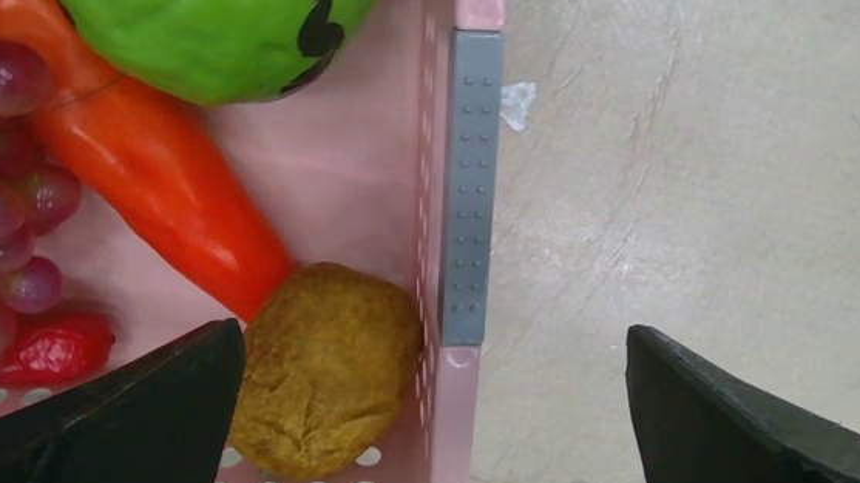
1. How much reach is still needed along the approach axis to get level with the pink basket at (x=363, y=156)?
~0.096 m.
2. Is the pink basket sitting left or right of the fingertips?
Left.
3. Would the red chili at (x=59, y=352) remain out ahead of the end effector after it moves 0.063 m forward? Answer yes or no.
No.
4. For alignment with the red chili at (x=59, y=352), would you move the gripper left or right?
Left.
